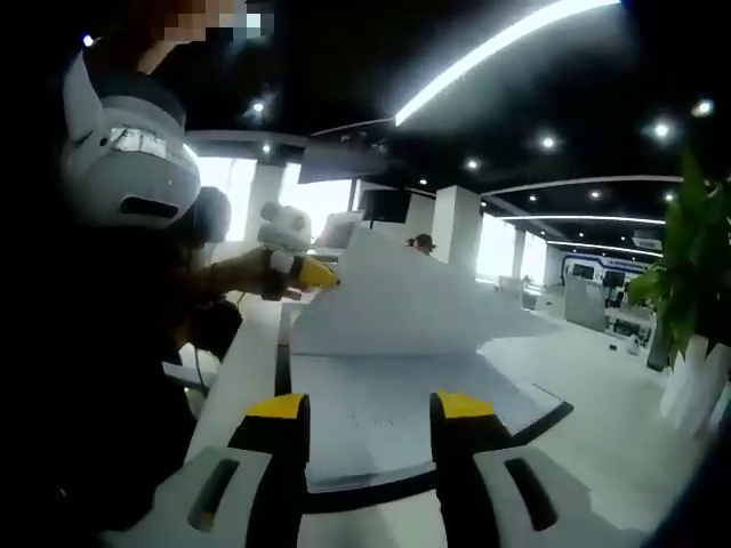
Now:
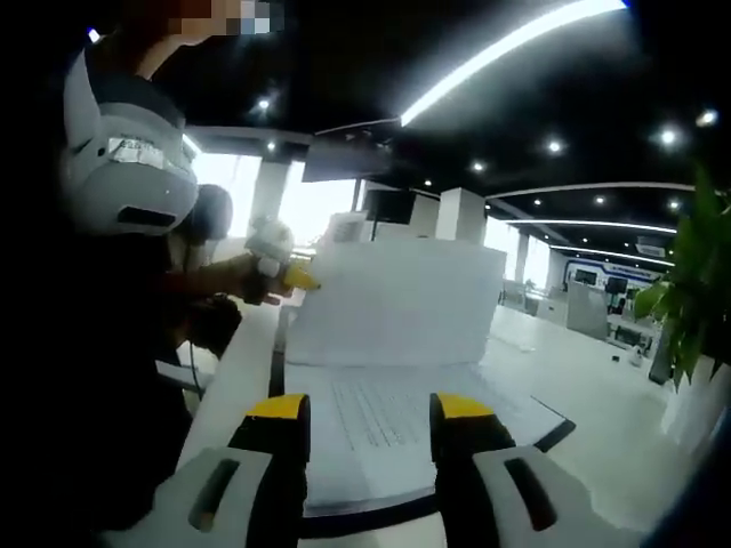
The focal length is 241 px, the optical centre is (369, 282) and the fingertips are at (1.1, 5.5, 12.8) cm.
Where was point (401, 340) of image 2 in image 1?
[403, 330]
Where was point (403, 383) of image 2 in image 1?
[407, 369]
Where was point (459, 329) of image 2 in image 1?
[459, 319]
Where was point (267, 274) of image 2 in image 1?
[280, 270]
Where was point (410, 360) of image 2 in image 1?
[413, 349]
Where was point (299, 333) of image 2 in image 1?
[304, 329]
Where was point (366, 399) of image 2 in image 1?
[370, 384]
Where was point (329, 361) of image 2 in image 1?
[335, 351]
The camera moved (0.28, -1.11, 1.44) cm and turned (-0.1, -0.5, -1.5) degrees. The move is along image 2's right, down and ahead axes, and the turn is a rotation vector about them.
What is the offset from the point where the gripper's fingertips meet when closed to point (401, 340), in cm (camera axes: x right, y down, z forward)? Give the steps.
In image 1: (403, 330)
Lens distortion: small
Without the rotation = (403, 330) rotated by (0.1, 0.5, 1.5) degrees = (404, 331)
Shift in y = 331 − 340 = -9 px, too small to triangulate
Depth by eye ≈ 31.2 cm
Right of the camera ≈ 4.2 cm
Down from the camera ≈ 7.8 cm
From the fingertips = (right, down, depth) − fingertips = (4.2, 7.8, 31.2) − (1.1, 5.5, 12.8) = (3.1, 2.3, 18.4) cm
Is that point where the fingertips would close? no
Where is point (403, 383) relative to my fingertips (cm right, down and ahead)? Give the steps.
In image 1: (407, 369)
Lens distortion: too large to triangulate
Depth by eye ≈ 27.1 cm
Right of the camera ≈ 4.1 cm
Down from the camera ≈ 12.1 cm
From the fingertips = (right, down, depth) − fingertips = (4.1, 12.1, 27.1) − (1.1, 5.5, 12.8) = (3.0, 6.6, 14.3) cm
Is that point where the fingertips would close? no
